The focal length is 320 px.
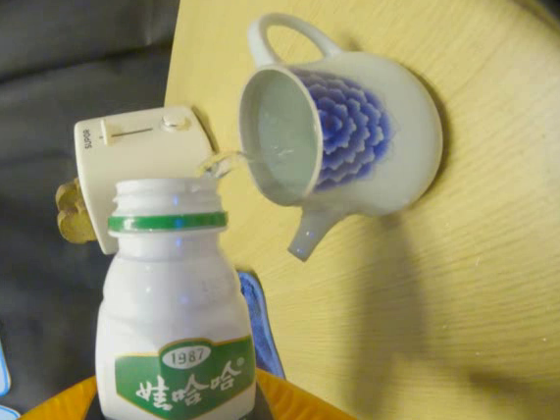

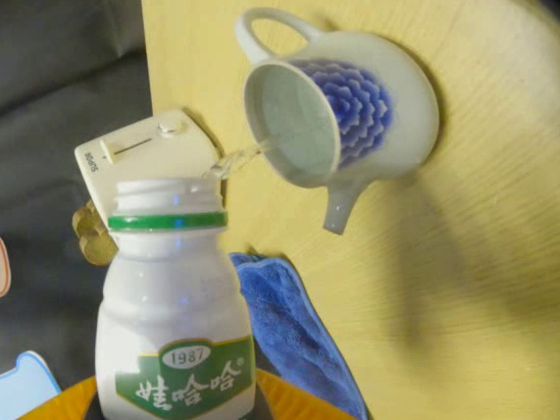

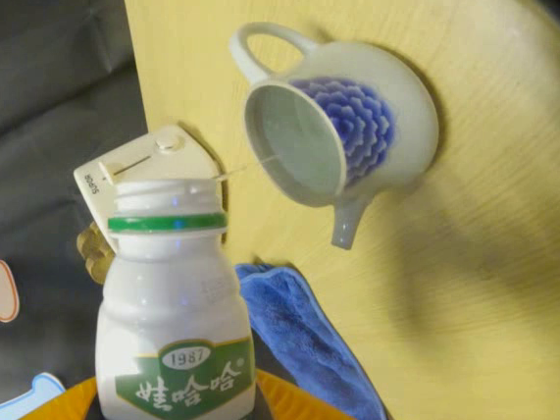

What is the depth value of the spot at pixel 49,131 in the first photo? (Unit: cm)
Approximately 56.6 centimeters.
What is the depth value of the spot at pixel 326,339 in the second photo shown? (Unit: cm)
Around 36.6 centimeters.
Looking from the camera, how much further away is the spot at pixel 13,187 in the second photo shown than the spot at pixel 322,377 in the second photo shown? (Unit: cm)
Something like 14.4 centimeters.
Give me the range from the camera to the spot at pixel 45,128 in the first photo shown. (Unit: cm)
It's roughly 55.9 centimeters from the lens.
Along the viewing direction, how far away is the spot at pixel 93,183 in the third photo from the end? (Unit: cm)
I'd estimate 32.6 centimeters.
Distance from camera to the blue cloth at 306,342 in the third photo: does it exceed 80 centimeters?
no
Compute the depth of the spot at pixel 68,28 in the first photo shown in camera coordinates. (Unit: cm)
Looks like 40.9 centimeters.
